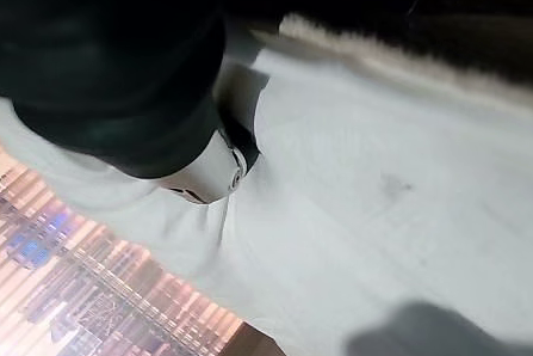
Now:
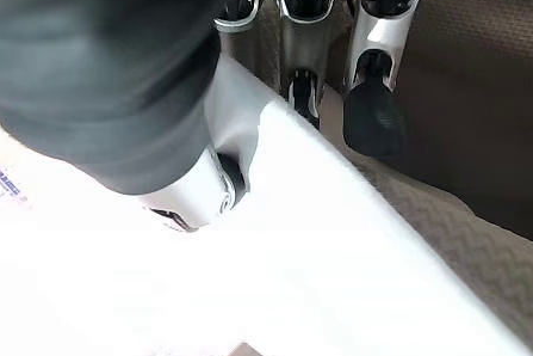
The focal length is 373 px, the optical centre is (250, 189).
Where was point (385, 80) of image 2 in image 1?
moved
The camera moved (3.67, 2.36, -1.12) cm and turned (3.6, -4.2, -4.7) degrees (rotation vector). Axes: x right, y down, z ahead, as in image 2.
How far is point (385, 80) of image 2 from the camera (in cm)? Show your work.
In image 1: it moved, so can't triangulate
Depth by eye ≈ 11.6 cm
